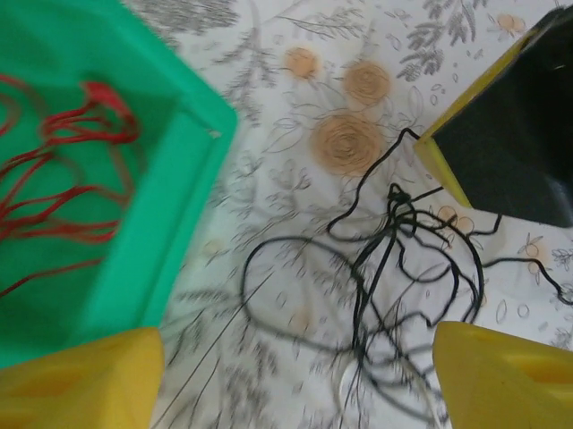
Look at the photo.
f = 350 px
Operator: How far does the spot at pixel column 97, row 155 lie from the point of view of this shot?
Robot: roughly 17.1cm
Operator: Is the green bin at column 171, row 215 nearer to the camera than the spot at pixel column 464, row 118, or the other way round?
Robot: the spot at pixel column 464, row 118
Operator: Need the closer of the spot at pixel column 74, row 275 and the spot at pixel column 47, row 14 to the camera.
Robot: the spot at pixel column 47, row 14
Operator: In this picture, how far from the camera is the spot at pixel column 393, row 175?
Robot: roughly 18.4cm
